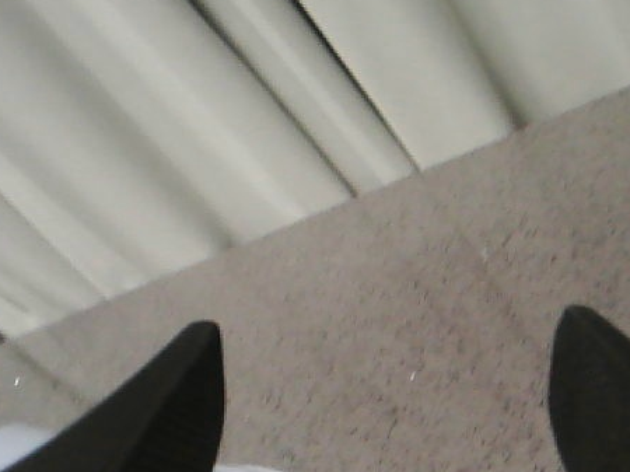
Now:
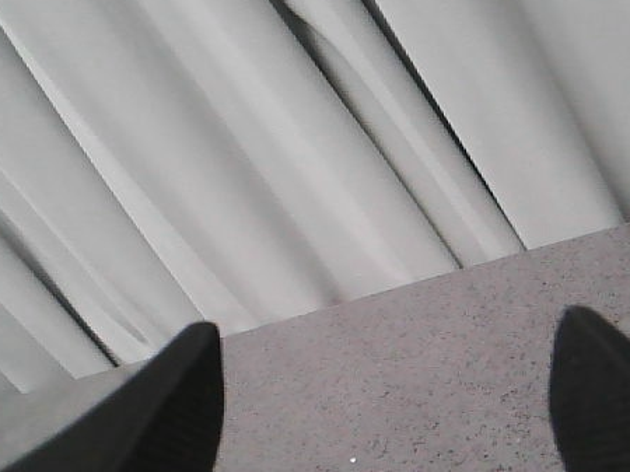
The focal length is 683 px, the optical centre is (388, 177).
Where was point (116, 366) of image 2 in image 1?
[1, 342]
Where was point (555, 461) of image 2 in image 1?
[448, 394]
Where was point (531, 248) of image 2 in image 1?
[424, 168]
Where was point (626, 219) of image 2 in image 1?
[516, 126]
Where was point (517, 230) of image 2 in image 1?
[407, 149]
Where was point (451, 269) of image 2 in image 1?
[344, 198]
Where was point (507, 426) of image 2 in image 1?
[402, 362]
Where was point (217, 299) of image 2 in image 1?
[97, 256]
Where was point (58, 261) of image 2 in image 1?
out of view
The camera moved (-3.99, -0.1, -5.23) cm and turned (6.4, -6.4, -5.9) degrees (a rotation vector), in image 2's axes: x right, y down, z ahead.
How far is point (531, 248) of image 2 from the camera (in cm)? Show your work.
Match in image 1: (424, 168)
Lens distortion: small
With the camera's turn undone = (424, 168) rotated by (-6.4, 6.4, 5.9) degrees = (498, 253)
Disparity in x = 498 - 531 = -33 px
Pixels from centre = 498 - 388 = 110 px
Depth = (focal length × move right - pixels from centre × move ahead) / disparity = (683 × (-3.99) - 110 × (-5.23)) / (-33) = (-2725.17 - (-575.3)) / (-33) = -2149.87 / (-33) = 65.1 cm
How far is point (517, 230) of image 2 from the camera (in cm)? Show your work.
Match in image 1: (407, 149)
Lens distortion: small
With the camera's turn undone = (407, 149) rotated by (-6.4, 6.4, 5.9) degrees = (483, 232)
Disparity in x = 483 - 517 = -34 px
Pixels from centre = 483 - 388 = 95 px
Depth = (focal length × move right - pixels from centre × move ahead) / disparity = (683 × (-3.99) - 95 × (-5.23)) / (-34) = (-2725.17 - (-496.85)) / (-34) = -2228.32 / (-34) = 65.5 cm
